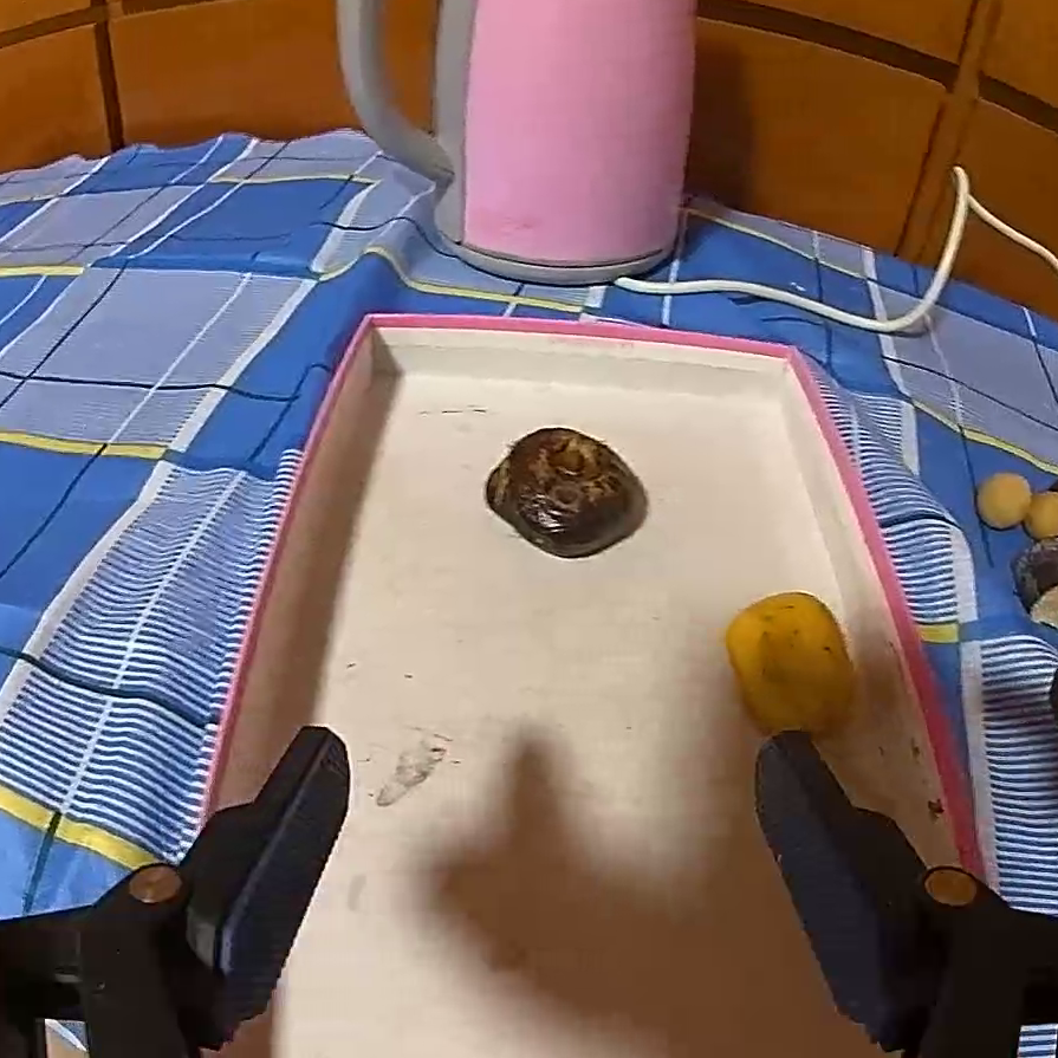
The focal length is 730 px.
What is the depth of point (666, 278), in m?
0.394
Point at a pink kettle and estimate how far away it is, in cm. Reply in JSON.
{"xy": [552, 149], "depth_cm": 32.5}
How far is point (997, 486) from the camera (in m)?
0.280
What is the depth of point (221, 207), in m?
0.448
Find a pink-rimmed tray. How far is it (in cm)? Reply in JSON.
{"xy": [552, 992], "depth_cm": 15.3}
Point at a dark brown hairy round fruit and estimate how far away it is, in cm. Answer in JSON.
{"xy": [565, 491], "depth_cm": 23.8}
